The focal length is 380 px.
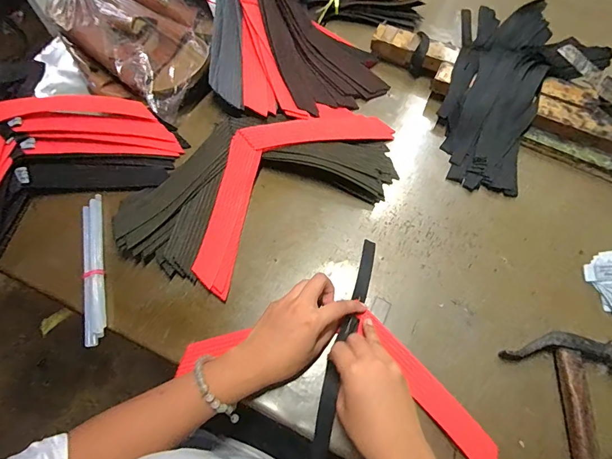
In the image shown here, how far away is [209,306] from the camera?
45.7 cm

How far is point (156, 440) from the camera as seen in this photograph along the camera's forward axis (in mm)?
361

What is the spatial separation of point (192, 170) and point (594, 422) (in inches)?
21.17

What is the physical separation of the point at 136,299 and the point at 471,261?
0.412m

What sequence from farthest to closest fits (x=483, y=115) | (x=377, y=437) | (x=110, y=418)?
(x=483, y=115) > (x=110, y=418) > (x=377, y=437)

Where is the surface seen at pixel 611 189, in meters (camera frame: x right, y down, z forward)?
(0.410, -0.054, 0.514)

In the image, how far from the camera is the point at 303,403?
0.442 metres

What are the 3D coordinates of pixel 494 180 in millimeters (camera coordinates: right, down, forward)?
(252, -65, 513)

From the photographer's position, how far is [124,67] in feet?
1.813

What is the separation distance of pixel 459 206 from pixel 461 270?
9.0 centimetres

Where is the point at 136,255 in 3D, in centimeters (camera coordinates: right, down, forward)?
(-20.8, 3.2, 46.9)

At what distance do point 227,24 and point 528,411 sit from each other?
1.976 ft

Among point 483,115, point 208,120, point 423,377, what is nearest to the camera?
point 423,377

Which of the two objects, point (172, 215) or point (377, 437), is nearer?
point (377, 437)

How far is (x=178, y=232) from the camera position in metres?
0.488

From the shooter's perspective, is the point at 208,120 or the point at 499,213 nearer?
the point at 499,213

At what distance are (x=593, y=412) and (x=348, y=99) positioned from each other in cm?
48.4

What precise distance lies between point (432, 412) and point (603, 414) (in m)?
0.182

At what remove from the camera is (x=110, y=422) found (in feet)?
1.193

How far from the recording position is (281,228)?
1.631 feet

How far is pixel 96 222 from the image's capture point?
0.492 metres

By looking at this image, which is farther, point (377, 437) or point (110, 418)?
point (110, 418)

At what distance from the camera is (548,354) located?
0.423m
